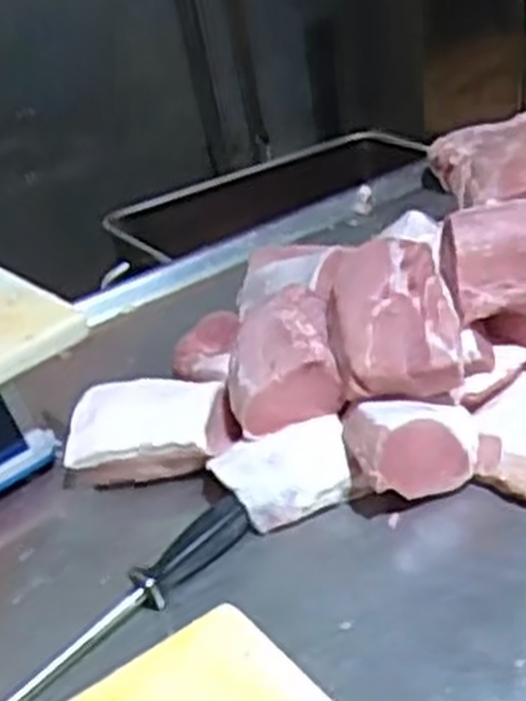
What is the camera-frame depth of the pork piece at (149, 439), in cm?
102.6
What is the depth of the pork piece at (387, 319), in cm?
96.4
